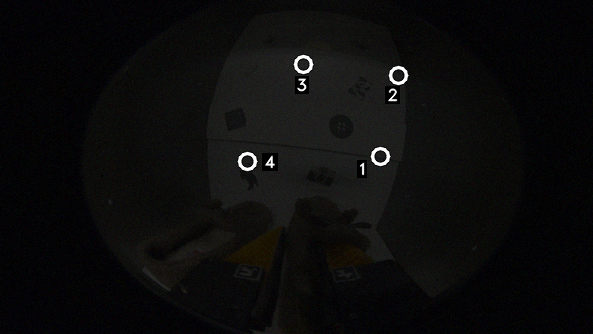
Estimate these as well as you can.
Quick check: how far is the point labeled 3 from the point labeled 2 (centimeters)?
I get 18.9 centimetres.

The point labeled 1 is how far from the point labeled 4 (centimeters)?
Close to 23.0 centimetres.

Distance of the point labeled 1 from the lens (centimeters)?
About 22.7 centimetres from the camera.

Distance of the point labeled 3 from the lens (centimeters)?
I'd estimate 19.8 centimetres.

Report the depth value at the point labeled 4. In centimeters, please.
It's roughly 24.9 centimetres from the lens.

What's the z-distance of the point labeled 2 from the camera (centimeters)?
Estimated at 18.1 centimetres.

